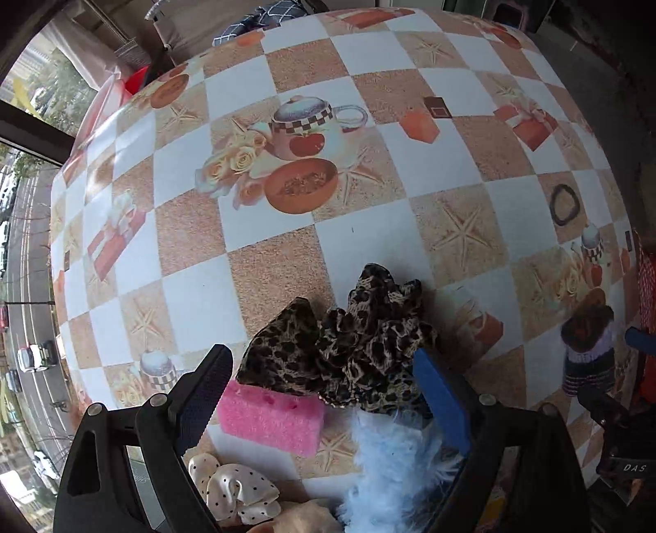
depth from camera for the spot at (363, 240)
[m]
0.162
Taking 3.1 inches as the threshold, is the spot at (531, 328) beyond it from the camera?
Yes
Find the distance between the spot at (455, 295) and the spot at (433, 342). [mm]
53
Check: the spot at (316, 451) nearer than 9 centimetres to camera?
No
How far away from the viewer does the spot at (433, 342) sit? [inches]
4.7
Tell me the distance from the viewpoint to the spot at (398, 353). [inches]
4.8
